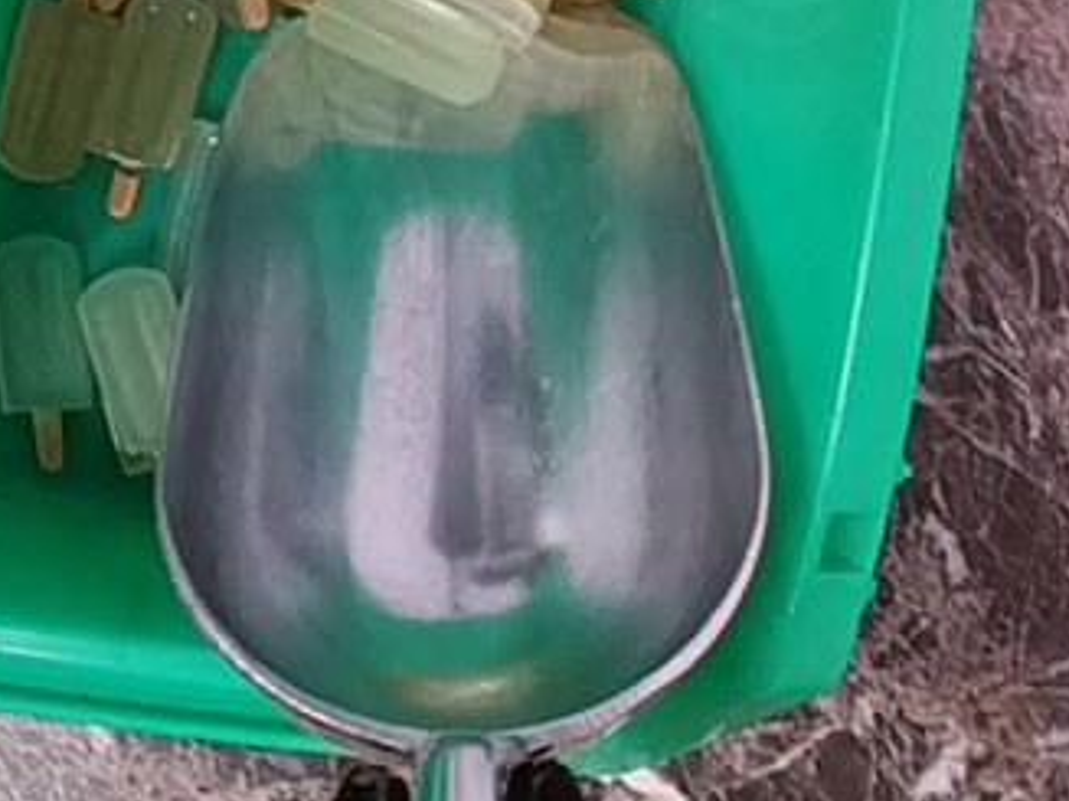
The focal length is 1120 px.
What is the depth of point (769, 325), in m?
0.126
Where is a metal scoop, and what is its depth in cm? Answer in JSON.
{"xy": [469, 472], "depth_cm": 11.3}
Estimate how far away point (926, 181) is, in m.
0.110
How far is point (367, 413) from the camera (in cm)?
11.8
